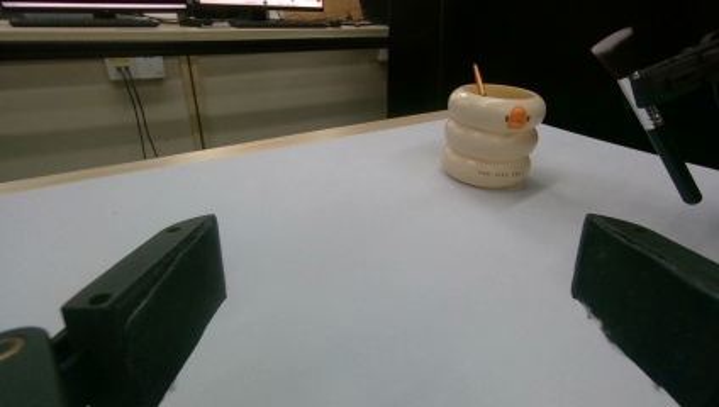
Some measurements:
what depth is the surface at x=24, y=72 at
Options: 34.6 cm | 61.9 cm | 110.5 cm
110.5 cm
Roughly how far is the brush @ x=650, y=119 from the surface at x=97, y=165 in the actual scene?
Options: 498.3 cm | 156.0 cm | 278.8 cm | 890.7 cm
156.0 cm
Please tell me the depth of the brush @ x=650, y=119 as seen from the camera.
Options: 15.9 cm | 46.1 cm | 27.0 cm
27.0 cm
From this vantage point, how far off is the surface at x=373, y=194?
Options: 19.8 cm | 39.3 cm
39.3 cm
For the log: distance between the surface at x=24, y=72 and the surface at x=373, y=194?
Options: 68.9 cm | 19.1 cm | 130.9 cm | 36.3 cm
130.9 cm
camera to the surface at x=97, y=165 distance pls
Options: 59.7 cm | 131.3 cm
131.3 cm
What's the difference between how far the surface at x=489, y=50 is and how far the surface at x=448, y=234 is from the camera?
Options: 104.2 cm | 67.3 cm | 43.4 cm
104.2 cm
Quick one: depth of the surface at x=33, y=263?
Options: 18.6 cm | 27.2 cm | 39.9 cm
27.2 cm
